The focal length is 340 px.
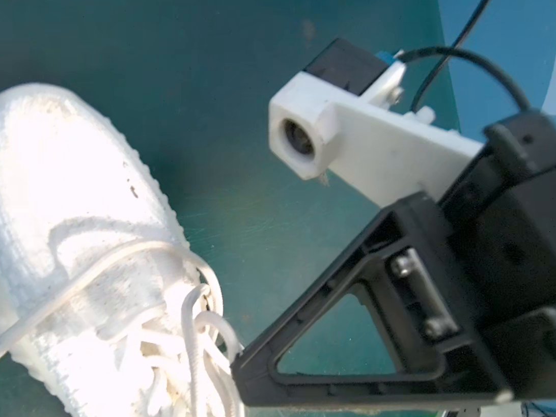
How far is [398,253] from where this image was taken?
0.12 metres

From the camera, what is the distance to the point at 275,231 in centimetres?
25.3

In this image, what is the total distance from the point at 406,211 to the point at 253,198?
0.435ft

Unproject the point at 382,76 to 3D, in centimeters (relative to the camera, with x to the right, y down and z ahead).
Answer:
(4.2, -5.0, 16.2)

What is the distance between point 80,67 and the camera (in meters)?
0.17

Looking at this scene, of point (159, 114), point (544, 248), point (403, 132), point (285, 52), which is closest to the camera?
point (544, 248)

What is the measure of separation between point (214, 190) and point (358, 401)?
0.477 ft

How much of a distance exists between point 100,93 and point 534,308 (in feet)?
0.63

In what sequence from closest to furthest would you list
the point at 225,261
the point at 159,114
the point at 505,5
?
1. the point at 159,114
2. the point at 225,261
3. the point at 505,5

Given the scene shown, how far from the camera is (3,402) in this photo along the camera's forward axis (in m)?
0.12

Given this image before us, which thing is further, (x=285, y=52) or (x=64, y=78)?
(x=285, y=52)

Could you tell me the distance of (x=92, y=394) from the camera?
11.2 centimetres

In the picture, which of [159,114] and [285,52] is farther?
[285,52]

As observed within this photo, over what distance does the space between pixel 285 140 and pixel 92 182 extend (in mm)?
90

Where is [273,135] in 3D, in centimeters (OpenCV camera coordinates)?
(-0.4, -3.1, 17.3)

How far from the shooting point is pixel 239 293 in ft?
0.73

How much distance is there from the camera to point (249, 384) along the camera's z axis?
11.2cm

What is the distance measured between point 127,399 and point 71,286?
46mm

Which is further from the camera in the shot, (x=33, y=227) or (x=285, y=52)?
(x=285, y=52)

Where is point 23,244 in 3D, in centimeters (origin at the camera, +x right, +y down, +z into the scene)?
(-9.1, 1.1, 11.1)

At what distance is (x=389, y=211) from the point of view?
0.12 metres

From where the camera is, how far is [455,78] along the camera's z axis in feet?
1.74
